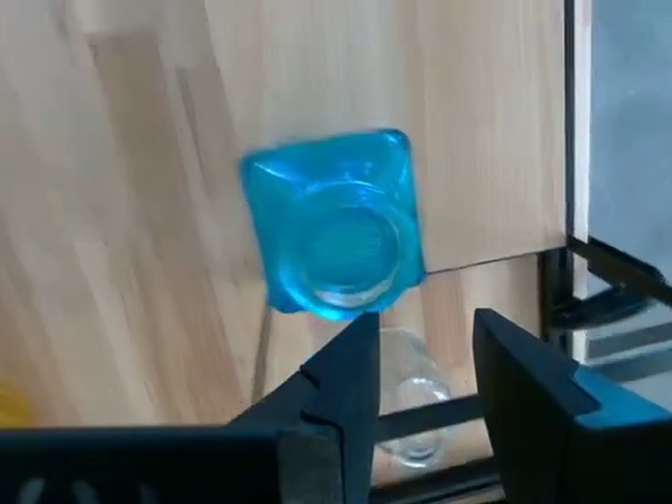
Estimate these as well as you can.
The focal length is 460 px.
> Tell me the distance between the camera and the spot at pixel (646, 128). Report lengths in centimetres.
From the viewpoint of this photo, the spot at pixel (646, 128) is 117.8 centimetres away.
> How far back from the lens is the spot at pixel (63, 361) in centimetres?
The camera sees the spot at pixel (63, 361) at a depth of 33.5 centimetres.
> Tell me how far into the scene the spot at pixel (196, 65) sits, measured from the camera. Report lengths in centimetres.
The camera is separated from the spot at pixel (196, 65) by 28.5 centimetres.
